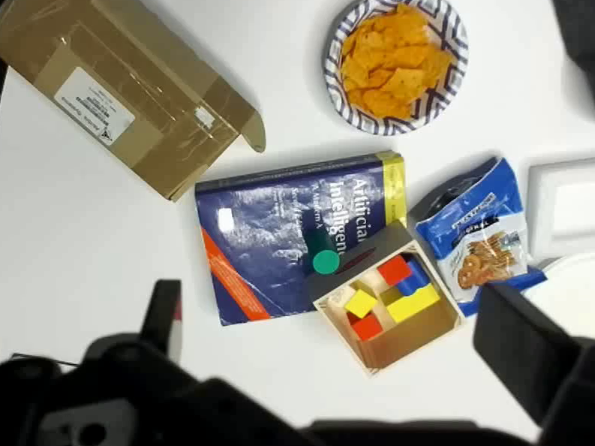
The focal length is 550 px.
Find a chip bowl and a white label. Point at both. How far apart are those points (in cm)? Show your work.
Chip bowl: pixel (446, 29), depth ≈ 58.0 cm
White label: pixel (83, 97), depth ≈ 58.0 cm
Difference across the image ≈ 38.9 cm
Depth difference = 58.0 − 58.0 = 0.0 cm
Total distance = √(difference across the image² + depth difference²) = √(38.9² + 0.0²) = 38.9 cm
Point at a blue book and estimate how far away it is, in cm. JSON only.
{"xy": [340, 196], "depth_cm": 63.9}
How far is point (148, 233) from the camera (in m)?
0.71
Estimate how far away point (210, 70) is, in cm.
57.9
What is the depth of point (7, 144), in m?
0.66
